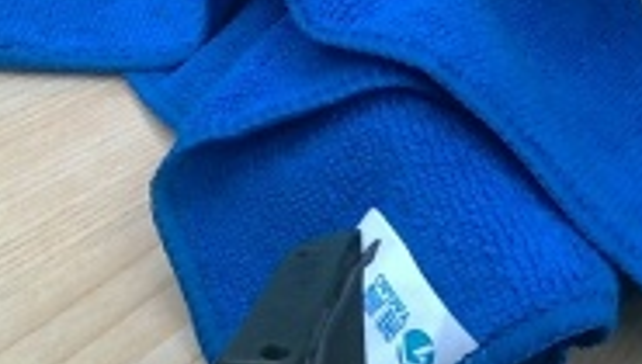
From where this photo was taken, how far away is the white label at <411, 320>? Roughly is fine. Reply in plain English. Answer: 5 inches from the camera.
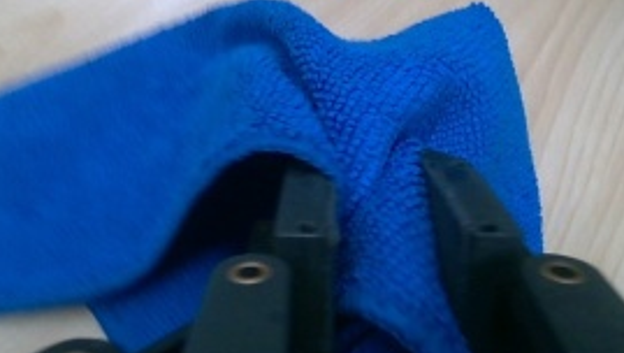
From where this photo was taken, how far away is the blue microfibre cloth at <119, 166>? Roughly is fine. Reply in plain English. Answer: 6 inches from the camera.
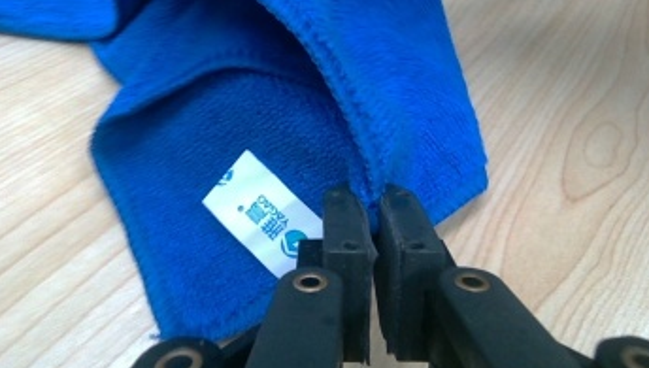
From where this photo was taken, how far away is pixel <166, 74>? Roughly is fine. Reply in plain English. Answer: 5 inches from the camera.
